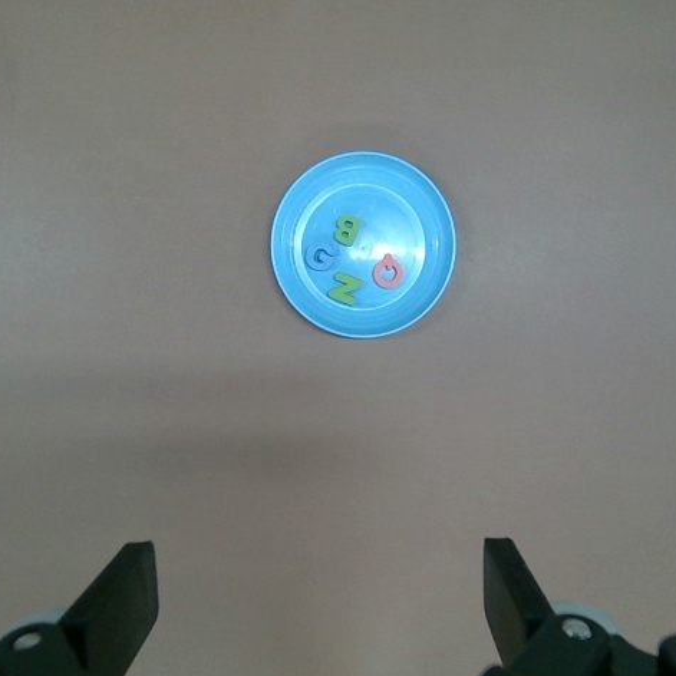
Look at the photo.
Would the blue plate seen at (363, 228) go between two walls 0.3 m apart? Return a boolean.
true
